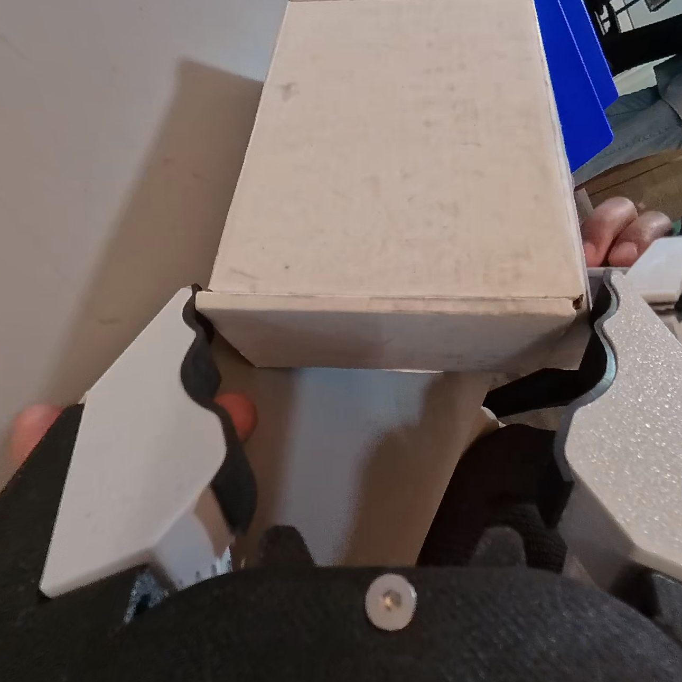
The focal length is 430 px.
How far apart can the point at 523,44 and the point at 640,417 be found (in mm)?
140

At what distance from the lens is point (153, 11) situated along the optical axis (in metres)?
0.17

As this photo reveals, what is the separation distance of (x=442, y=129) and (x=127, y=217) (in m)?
0.11

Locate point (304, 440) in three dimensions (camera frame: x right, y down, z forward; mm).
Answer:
(-12, 39, 177)

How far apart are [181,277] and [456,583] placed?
0.14 metres

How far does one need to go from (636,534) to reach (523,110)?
0.13 m

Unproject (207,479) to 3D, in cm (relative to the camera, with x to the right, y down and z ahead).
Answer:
(-2.0, 2.2, 7.3)

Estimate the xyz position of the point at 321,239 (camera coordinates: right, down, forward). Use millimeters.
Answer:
(-4, -29, 119)

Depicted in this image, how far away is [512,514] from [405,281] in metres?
0.25

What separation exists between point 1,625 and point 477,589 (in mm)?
57

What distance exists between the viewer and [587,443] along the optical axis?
71 mm

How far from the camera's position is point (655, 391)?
3.06 inches

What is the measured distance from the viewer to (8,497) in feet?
0.25

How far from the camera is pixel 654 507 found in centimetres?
6.0

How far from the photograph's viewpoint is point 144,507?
2.77 inches

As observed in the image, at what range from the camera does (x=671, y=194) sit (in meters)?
3.43

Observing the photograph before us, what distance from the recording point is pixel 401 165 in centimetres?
12.5

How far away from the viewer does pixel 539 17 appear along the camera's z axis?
303 mm
